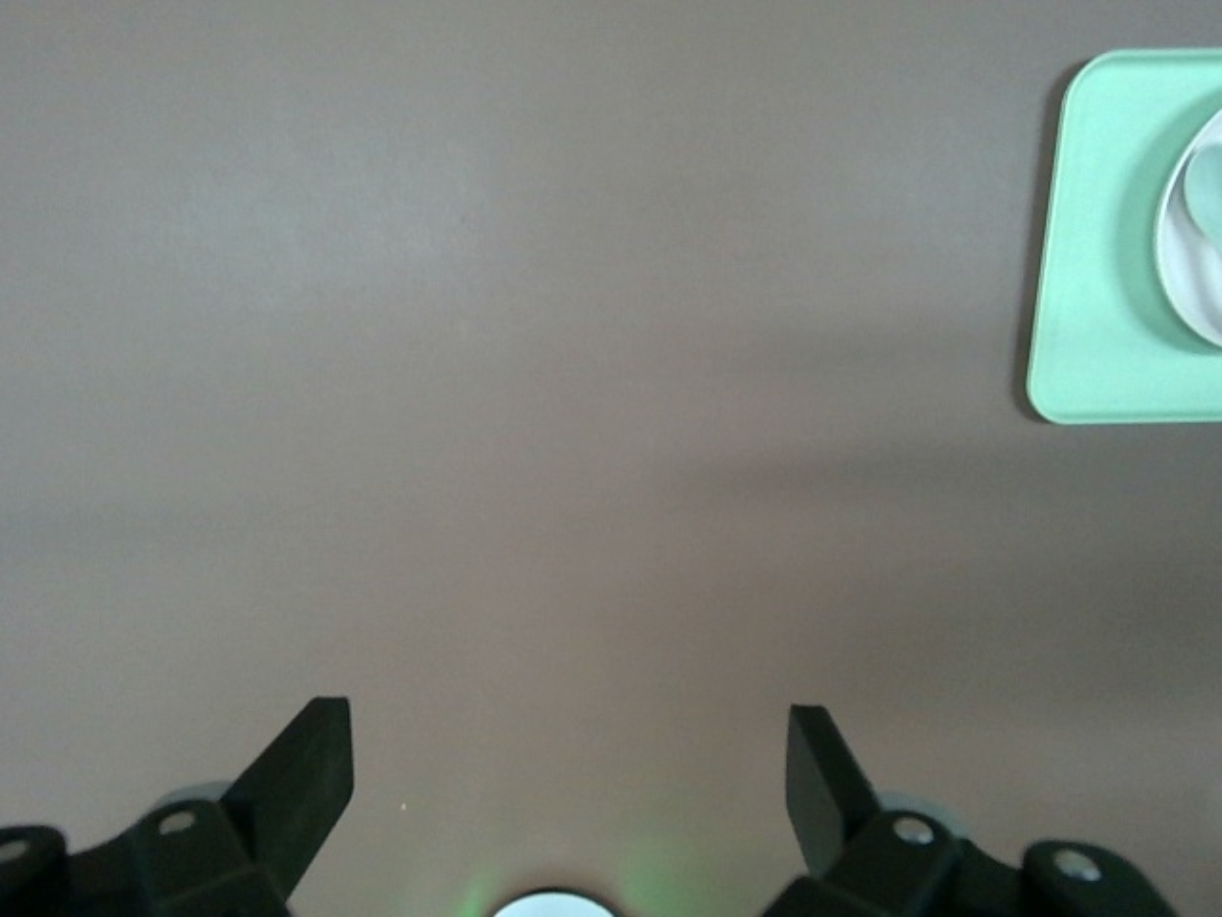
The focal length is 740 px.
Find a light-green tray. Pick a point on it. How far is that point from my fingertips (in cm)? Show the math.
Where the fingertips would meet: at (570, 746), depth ≈ 16.4 cm
Light-green tray: at (1117, 358), depth ≈ 57.5 cm
Ahead = object depth - fingertip depth = 57.5 - 16.4 = 41.1 cm
Right of the fingertips ≈ 40.3 cm
Down from the fingertips ≈ -14.7 cm
Straight-line distance = √(ahead² + right² + down²) = √(41.1² + 40.3² + (-14.7)²) = 59.4 cm
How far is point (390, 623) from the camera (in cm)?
61.6
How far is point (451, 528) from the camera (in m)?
0.597
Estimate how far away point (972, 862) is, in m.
0.104
